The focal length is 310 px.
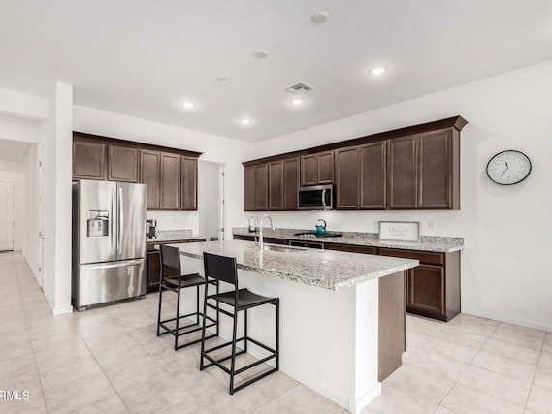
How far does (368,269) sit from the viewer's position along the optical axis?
211cm

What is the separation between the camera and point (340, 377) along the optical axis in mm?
2077

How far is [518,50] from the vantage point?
3.13 meters

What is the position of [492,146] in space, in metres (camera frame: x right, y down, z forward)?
(2.57, -0.72, 3.73)

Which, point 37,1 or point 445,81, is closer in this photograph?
point 37,1

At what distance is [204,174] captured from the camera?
8.21m

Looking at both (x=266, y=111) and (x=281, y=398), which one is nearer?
(x=281, y=398)

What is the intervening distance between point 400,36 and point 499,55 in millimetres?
1226

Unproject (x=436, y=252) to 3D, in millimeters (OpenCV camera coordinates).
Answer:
(1850, 527, 3615)

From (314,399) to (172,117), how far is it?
15.4 feet

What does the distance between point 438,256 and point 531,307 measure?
111 centimetres

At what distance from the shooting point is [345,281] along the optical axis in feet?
5.78

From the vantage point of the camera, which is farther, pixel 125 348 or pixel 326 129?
pixel 326 129

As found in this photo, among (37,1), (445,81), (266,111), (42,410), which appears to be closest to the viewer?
(42,410)

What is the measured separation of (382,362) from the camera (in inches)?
91.6

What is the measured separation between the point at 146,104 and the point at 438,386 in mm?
4792

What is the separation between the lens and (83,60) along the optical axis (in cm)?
326

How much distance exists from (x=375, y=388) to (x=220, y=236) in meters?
4.82

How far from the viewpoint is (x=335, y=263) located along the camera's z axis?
2.36 metres

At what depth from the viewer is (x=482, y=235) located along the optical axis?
3790 mm

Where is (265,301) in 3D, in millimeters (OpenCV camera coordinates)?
(-84, 716, 2354)

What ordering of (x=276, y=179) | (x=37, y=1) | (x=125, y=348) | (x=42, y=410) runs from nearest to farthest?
(x=42, y=410) < (x=37, y=1) < (x=125, y=348) < (x=276, y=179)

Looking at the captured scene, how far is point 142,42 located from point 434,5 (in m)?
2.53
